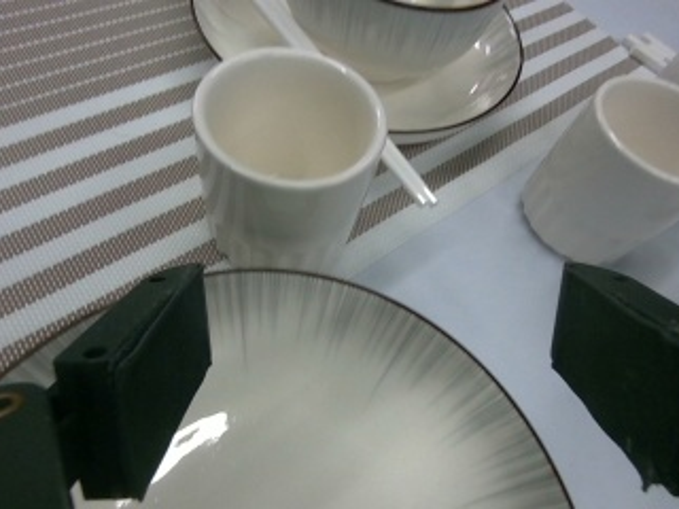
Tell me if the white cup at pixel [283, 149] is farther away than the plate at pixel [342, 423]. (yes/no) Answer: Yes.
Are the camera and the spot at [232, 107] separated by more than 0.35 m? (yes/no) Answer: No.
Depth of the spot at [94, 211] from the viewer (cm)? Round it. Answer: Around 20 cm.
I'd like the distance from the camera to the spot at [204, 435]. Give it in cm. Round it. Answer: Around 15 cm.
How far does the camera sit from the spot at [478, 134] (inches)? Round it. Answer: Around 10 in.
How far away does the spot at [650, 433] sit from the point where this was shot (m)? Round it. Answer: Around 0.07 m.
